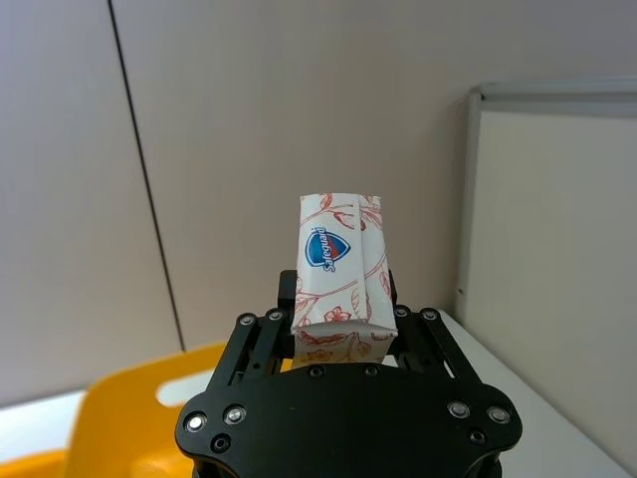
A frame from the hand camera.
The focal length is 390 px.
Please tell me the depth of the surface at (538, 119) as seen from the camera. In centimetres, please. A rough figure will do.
About 40 cm

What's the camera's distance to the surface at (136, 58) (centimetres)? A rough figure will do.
About 36 cm

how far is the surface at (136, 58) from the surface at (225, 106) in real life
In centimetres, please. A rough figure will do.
About 9 cm

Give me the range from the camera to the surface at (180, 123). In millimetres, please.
About 396 mm

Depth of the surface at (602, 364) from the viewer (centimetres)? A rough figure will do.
About 36 cm

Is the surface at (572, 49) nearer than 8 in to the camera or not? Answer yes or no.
No

